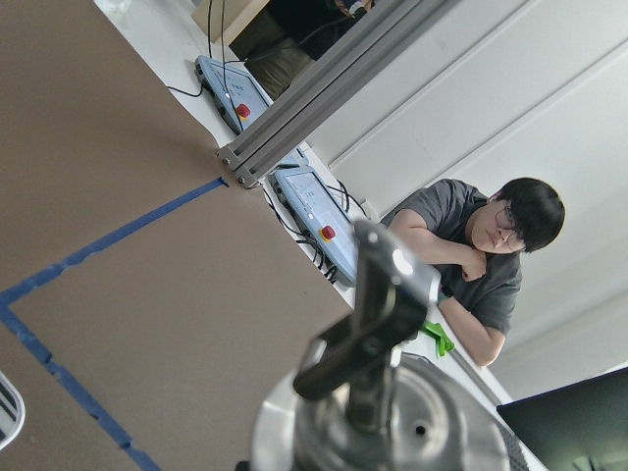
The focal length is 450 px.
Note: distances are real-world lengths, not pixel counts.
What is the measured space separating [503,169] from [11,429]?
8.029 feet

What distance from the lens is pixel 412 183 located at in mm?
2485

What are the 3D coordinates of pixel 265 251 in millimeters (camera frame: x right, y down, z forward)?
(-64, 23, 583)

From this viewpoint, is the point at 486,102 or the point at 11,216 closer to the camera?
the point at 11,216

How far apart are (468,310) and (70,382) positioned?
4.198 ft

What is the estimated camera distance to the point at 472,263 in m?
1.34

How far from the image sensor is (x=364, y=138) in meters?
2.45

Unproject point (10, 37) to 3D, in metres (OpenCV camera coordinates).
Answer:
(-0.302, -0.194, 0.446)

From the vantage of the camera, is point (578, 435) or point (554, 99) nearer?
point (578, 435)

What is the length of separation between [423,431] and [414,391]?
0.02 metres

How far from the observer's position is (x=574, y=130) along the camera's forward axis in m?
2.22

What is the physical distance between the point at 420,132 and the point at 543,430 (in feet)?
5.94

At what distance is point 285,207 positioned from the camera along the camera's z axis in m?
0.93

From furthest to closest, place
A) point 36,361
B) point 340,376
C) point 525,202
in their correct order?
point 525,202
point 36,361
point 340,376

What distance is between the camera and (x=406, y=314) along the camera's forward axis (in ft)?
0.55

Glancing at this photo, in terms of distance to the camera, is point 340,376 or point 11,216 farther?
point 11,216

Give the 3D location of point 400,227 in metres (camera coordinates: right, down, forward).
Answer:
(0.244, -0.020, 1.290)

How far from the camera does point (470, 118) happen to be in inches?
90.86

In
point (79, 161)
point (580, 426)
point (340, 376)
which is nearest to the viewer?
point (340, 376)

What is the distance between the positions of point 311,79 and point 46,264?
0.36 metres

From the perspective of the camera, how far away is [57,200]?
1.234ft

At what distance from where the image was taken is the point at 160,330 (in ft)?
1.25

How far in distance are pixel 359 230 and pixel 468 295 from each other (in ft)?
4.30
